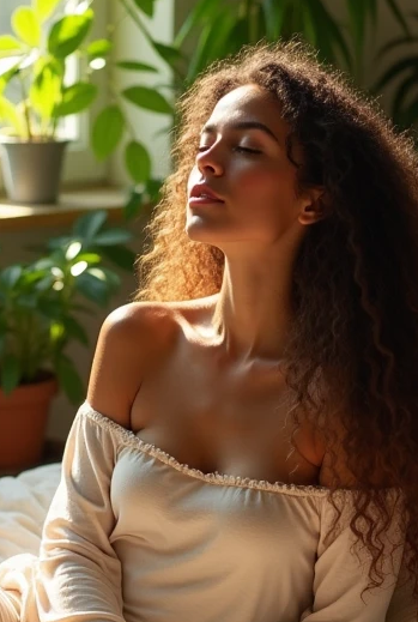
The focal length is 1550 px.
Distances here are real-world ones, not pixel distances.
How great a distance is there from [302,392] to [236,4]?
1.78 m

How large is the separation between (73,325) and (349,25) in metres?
1.07

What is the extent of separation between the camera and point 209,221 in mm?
1791

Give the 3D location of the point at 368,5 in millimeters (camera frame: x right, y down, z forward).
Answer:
(322, -618, 3181)

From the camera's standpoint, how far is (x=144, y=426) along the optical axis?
189cm

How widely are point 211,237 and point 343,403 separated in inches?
9.6

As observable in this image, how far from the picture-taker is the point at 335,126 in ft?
6.06

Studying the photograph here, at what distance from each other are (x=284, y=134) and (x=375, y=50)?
6.75 ft

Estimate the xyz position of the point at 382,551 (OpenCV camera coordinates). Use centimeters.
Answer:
(19, 27, 171)

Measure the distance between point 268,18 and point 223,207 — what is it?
129 centimetres

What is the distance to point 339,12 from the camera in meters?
3.71

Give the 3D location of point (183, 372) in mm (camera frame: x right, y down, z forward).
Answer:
(-31, 75, 1906)

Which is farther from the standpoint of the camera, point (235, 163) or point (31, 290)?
point (31, 290)

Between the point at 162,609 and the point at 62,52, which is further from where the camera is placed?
the point at 62,52

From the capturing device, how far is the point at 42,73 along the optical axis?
130 inches

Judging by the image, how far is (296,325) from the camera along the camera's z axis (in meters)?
1.83

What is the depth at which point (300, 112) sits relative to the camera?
185cm

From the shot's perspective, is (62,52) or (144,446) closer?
(144,446)

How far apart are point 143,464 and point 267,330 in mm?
227

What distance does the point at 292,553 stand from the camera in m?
1.73

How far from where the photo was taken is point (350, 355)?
1777 mm
